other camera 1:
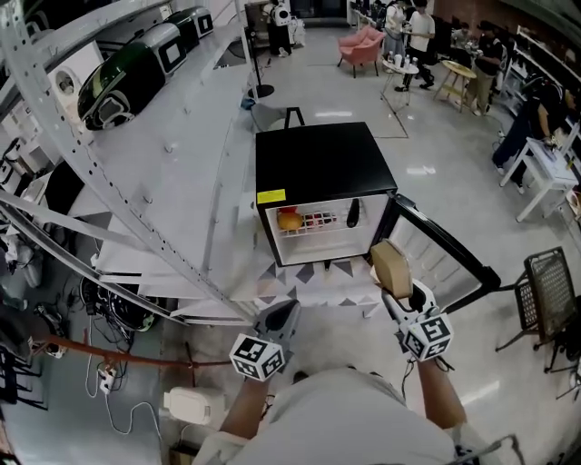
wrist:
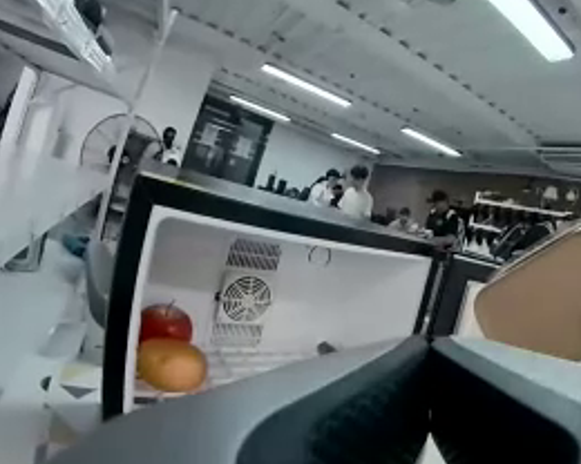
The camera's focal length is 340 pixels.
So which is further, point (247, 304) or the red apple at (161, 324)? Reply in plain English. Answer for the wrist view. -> Point (247, 304) is the farther one.
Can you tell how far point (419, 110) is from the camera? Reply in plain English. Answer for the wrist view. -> Close to 4.31 meters.
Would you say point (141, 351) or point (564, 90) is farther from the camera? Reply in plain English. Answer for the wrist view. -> point (564, 90)
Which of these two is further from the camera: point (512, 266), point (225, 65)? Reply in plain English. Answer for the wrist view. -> My answer is point (225, 65).
